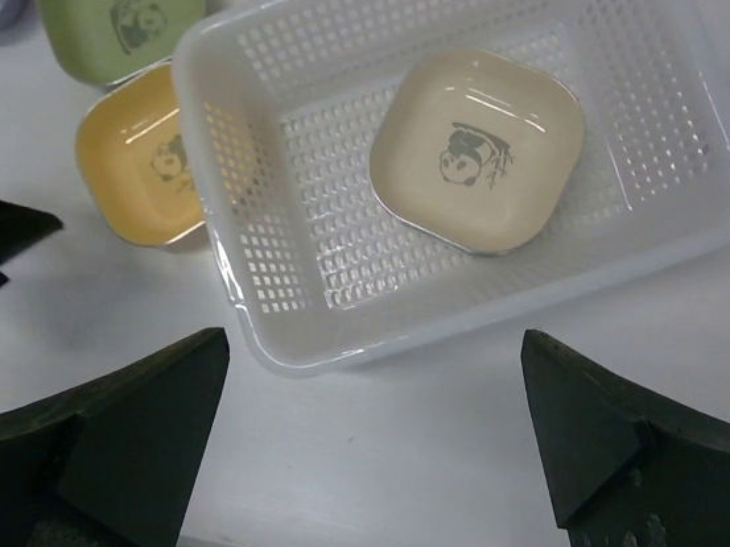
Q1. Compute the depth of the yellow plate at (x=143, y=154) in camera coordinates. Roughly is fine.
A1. about 48cm

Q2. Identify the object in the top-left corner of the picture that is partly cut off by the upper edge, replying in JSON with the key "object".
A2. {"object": "green dish with rounded corners"}

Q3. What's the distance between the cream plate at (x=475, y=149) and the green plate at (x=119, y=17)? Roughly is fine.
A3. about 36cm

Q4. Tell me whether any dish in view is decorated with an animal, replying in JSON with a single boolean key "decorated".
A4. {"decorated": true}

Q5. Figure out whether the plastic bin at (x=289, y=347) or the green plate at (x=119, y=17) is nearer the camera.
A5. the plastic bin

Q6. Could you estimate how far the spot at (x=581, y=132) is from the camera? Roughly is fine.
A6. about 36cm

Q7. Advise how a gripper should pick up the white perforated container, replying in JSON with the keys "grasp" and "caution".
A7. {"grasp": "pinch one of the side walls at the rim, with a finger on each side of it", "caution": "keep it level while lifting so that what is inside does not slide"}

